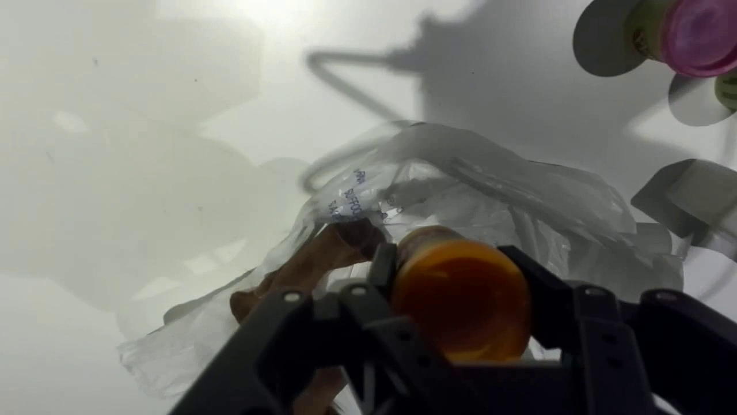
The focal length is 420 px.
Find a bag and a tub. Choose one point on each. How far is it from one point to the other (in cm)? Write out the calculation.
Bag: at (431, 138), depth ≈ 25.2 cm
Tub: at (460, 294), depth ≈ 14.3 cm
Difference in the image plane ≈ 7.2 cm
Depth difference = 25.2 - 14.3 = 10.9 cm
Straight-line distance = √(difference in the image plane² + depth difference²) = √(7.2² + 10.9²) = 13.1 cm
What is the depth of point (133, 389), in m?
0.402
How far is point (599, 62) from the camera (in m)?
0.275
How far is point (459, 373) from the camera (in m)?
0.084
